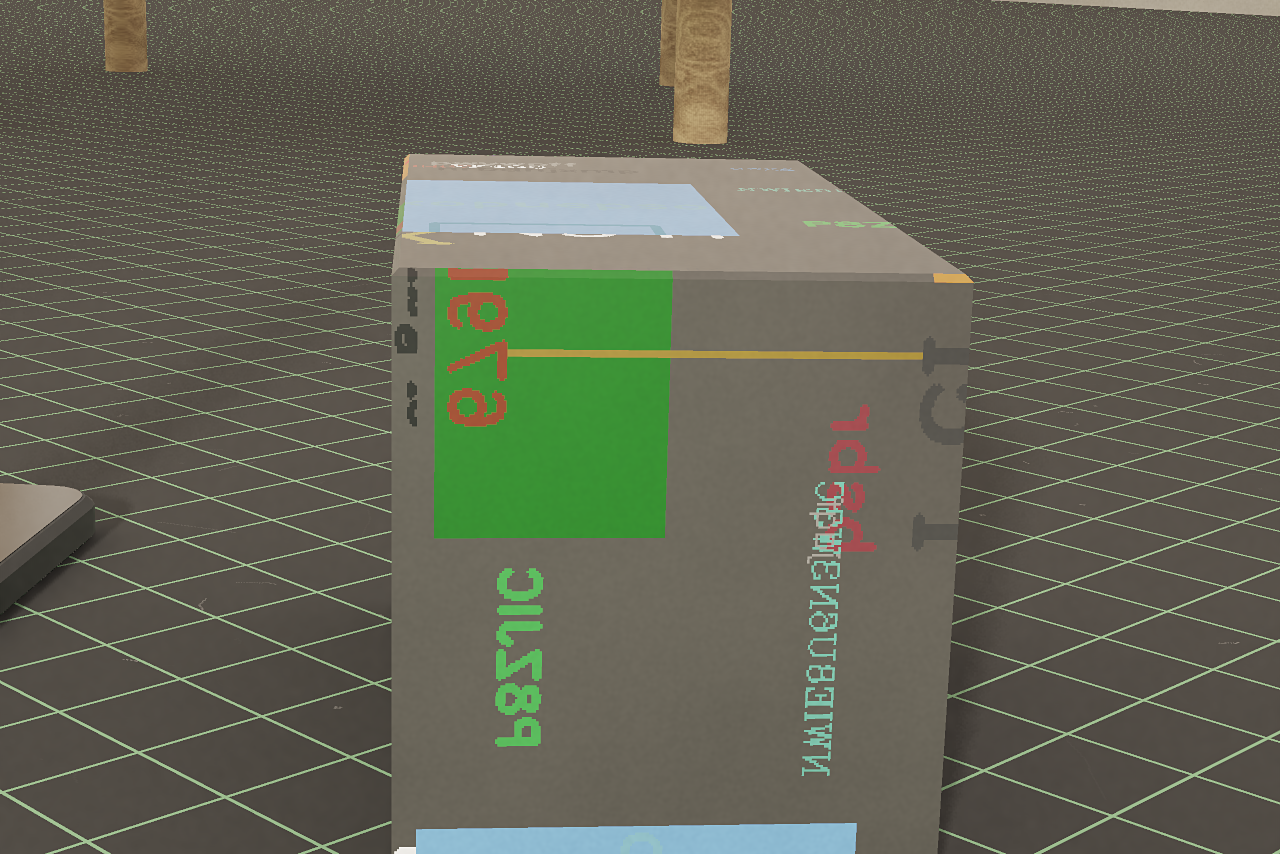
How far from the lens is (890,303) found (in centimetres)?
23.4

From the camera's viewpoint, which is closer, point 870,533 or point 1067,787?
point 870,533

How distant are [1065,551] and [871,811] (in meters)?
0.156

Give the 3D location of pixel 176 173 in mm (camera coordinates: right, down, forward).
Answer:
(-198, -108, 912)

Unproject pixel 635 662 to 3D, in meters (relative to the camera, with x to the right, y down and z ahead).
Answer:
(-0.001, 0.027, 0.241)

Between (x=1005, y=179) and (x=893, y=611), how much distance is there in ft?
2.478

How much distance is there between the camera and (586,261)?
0.775ft

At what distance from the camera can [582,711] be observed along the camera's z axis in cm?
24.2

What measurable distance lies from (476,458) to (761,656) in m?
0.040

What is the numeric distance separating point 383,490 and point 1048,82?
1.258 m

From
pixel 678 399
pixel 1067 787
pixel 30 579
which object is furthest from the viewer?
pixel 30 579

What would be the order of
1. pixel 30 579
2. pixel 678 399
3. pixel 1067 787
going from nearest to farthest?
pixel 678 399
pixel 1067 787
pixel 30 579

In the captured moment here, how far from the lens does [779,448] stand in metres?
0.237

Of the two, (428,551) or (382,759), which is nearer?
(428,551)

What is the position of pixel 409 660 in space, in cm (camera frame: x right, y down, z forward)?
(-2.6, 2.6, 23.8)

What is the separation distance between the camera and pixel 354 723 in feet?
0.986

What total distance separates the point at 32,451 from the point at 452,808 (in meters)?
0.230

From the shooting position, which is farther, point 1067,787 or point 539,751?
point 1067,787

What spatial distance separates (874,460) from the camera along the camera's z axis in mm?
238

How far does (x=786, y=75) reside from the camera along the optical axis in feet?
5.234

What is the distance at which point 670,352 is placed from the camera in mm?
233

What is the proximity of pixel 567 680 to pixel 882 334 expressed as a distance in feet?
0.172

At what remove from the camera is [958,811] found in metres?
0.276
